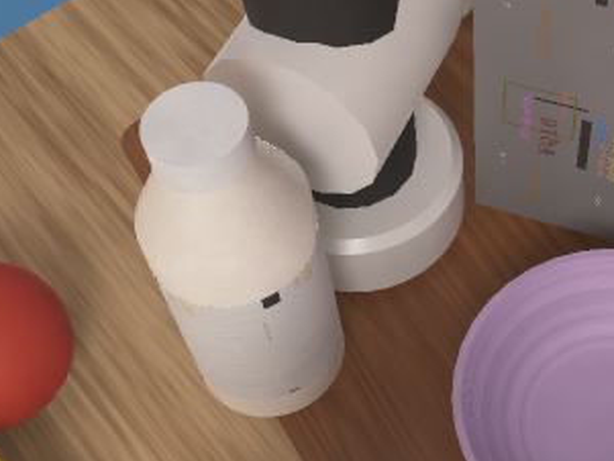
Q: How much is the distance from the bottle at pixel (x=237, y=253) to the box at pixel (x=608, y=9)?
A) 0.264 m B) 0.034 m C) 0.067 m D) 0.133 m
A: D) 0.133 m
Q: I want to know how far the surface at (x=404, y=205) is from the camera.
A) 0.110 m B) 0.408 m C) 0.212 m
A: B) 0.408 m
Q: Tell me the distance from the camera to the box at pixel (x=608, y=9).
A) 0.228 m B) 0.329 m
A: B) 0.329 m
